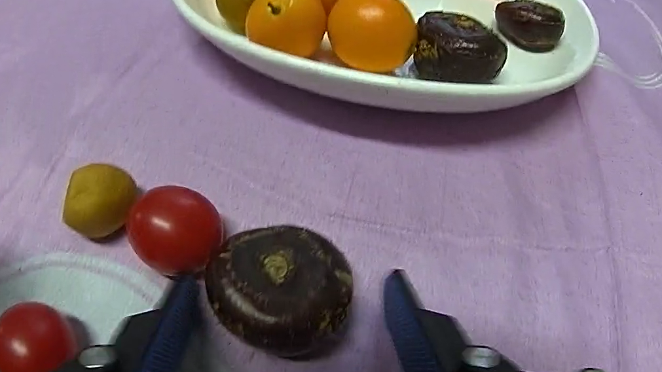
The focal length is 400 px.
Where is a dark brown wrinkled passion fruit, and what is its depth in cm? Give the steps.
Position in the image: (279, 287)
Edge pixels: (216, 255), (345, 320)
Span in pixels = √((345 - 216)² + (320 - 255)²) = 144 px
Real span ≈ 4.1 cm
Distance from the camera = focal length × real span / span in pixels = 400 × 4.1 / 144 = 11.4 cm
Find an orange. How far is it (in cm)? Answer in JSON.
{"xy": [370, 27], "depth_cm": 15.4}
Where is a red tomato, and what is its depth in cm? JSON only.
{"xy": [174, 228], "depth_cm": 11.4}
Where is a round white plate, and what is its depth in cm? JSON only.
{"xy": [305, 71], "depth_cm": 14.0}
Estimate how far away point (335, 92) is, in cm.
14.9
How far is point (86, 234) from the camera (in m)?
0.13
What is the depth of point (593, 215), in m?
0.13
